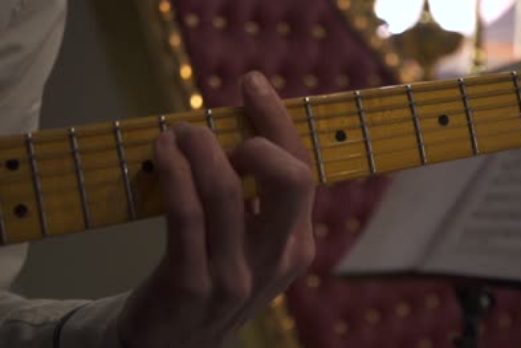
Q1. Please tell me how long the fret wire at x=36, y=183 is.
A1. 5 cm

